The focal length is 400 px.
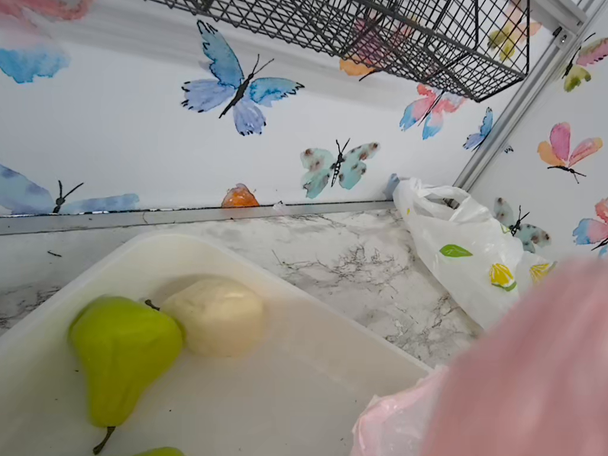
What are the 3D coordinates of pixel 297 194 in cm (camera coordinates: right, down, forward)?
(-0.3, -4.7, 64.4)

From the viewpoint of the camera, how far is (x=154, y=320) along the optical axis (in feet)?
1.165

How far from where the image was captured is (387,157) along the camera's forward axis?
0.698 m

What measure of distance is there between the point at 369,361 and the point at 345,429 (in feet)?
0.227

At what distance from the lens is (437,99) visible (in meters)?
0.659

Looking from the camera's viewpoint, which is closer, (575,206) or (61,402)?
(61,402)

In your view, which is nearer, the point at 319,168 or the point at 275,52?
the point at 275,52

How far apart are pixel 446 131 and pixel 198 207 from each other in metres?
0.463

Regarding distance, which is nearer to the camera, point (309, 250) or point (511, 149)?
point (309, 250)

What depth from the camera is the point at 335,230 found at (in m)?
0.633

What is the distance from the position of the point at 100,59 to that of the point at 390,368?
0.377 meters

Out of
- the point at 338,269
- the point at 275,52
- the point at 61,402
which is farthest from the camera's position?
the point at 338,269

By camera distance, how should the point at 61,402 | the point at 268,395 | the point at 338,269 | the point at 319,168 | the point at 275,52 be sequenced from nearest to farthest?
the point at 61,402 → the point at 268,395 → the point at 275,52 → the point at 338,269 → the point at 319,168

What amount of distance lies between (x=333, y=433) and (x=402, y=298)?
0.241m

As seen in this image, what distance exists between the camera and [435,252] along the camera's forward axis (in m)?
0.605

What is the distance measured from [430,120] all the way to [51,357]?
602mm

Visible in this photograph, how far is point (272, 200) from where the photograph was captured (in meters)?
0.627

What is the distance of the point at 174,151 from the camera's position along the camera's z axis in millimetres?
500

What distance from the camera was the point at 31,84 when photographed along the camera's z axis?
15.71 inches

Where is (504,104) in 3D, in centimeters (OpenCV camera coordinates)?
(40.8, -23.7, 76.6)

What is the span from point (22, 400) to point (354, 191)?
1.694 feet

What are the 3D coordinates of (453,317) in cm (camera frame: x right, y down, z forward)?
(23.9, 13.3, 59.3)

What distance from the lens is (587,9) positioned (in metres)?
0.638
